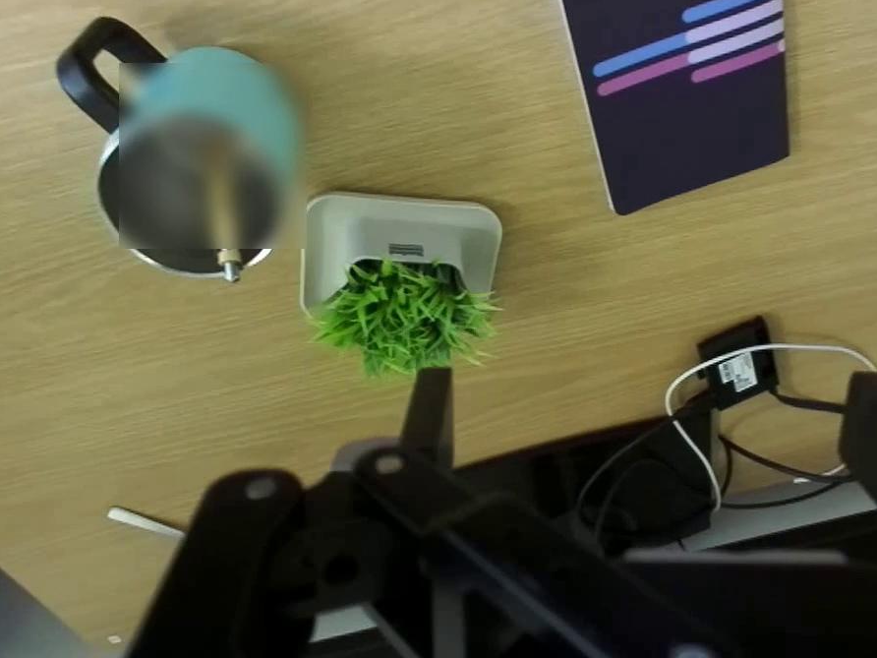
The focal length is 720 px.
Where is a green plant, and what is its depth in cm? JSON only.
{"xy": [406, 315], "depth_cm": 46.3}
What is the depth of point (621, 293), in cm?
59.2
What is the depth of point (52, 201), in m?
0.46
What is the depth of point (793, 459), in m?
0.77
